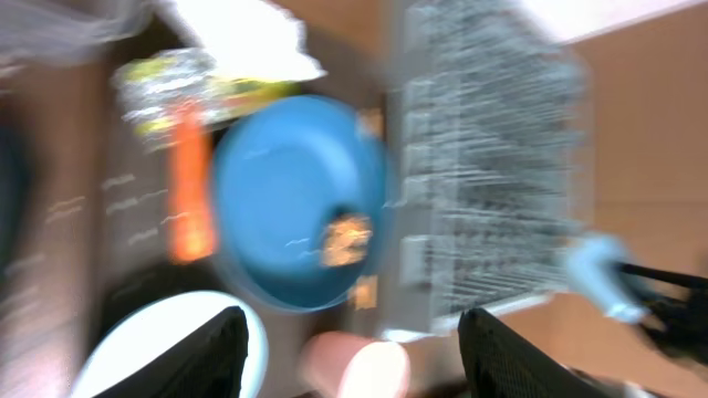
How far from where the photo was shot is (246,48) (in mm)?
324

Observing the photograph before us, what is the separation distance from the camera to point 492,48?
608mm

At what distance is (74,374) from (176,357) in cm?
27.0

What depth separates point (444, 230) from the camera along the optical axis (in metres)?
0.398

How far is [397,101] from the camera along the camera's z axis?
0.448 meters

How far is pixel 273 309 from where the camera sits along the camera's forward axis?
36.1 centimetres

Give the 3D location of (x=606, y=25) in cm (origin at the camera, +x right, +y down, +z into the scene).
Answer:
(61.1, -42.5, 87.0)

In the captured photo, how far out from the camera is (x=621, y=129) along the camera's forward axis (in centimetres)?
82.3

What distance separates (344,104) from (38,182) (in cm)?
29.5

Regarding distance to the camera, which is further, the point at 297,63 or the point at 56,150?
the point at 297,63

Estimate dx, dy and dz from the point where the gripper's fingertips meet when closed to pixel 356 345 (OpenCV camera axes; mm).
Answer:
(1, 106, 249)

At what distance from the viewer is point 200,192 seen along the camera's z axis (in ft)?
0.953

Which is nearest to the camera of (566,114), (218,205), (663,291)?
(218,205)

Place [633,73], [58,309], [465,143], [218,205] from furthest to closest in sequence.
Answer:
1. [633,73]
2. [465,143]
3. [218,205]
4. [58,309]

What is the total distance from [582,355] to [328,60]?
0.899 meters

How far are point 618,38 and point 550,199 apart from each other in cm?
44.8

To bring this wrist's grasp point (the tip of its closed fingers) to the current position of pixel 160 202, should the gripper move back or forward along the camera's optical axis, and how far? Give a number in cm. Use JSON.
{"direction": "forward", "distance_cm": 19.9}

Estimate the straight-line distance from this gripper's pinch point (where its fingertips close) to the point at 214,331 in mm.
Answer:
35

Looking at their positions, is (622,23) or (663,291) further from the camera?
(622,23)

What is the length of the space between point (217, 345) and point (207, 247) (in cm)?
23.5

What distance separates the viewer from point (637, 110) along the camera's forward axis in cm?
80.4

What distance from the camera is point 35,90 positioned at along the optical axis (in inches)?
9.62

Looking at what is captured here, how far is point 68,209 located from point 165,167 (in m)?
0.072

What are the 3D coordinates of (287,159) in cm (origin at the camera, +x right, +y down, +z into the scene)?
(-7.2, -4.1, 37.4)

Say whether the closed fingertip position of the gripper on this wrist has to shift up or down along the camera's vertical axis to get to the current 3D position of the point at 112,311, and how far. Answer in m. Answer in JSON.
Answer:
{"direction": "down", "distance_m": 0.051}

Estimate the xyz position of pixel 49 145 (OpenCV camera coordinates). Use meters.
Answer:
(-0.215, -0.038, 0.248)

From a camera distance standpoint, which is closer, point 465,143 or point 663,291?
point 663,291
